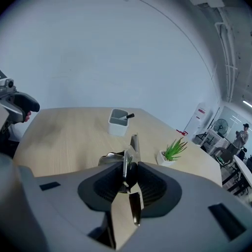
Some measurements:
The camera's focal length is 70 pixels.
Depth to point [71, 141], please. 26.2cm.
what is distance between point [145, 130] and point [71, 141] 41.3cm.
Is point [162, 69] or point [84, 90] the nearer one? Point [84, 90].
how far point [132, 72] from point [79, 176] 91.3cm.
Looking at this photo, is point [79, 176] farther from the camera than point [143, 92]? No.
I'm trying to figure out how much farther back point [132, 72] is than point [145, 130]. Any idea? 22.4cm.
